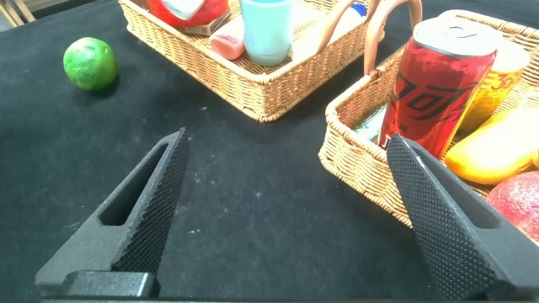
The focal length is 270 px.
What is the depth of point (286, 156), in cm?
31.8
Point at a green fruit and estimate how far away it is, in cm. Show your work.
Location: (88, 55)
Edge pixels: (67, 75), (112, 53)
Apparent span = sqrt((112 - 67)^2 + (75 - 53)^2) = 50 px
Actual span ≈ 6.8 cm
Distance from the camera = focal length * actual span / apparent span = 270 * 6.8 / 50 = 36.7 cm
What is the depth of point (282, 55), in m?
0.407
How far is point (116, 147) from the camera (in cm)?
33.7
